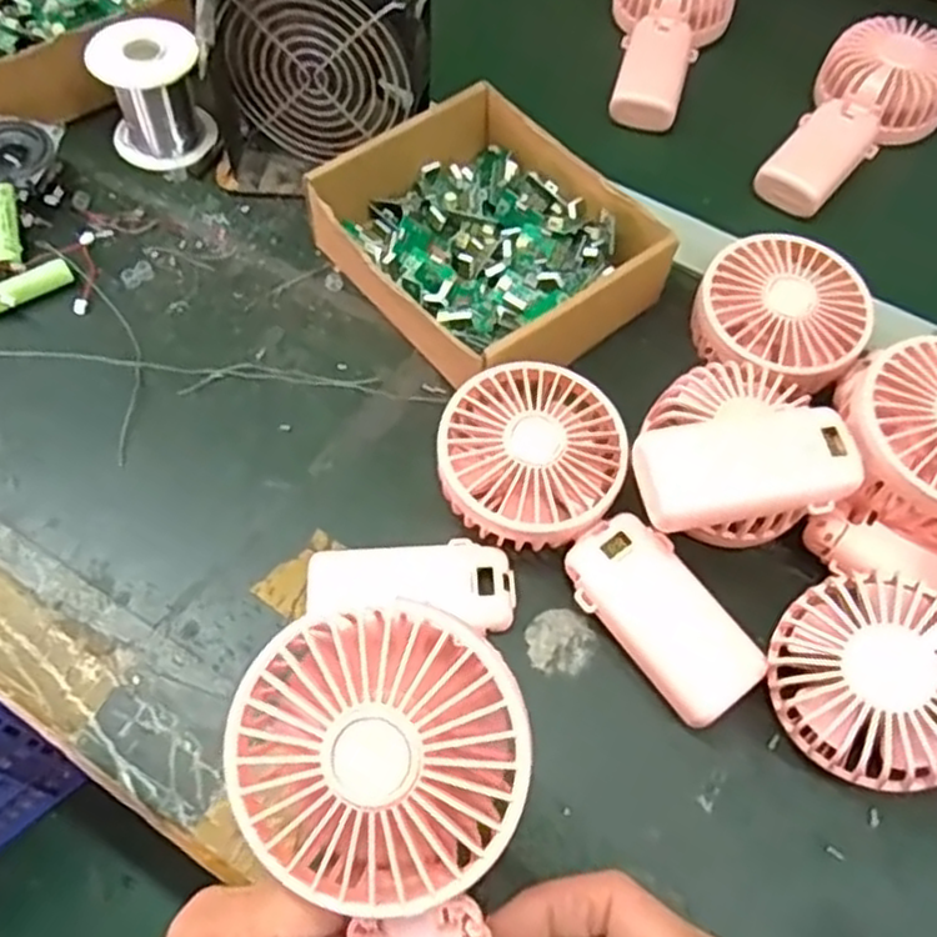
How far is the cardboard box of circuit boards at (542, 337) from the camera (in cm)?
47.7
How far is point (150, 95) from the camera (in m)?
0.50
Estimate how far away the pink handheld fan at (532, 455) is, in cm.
40.7
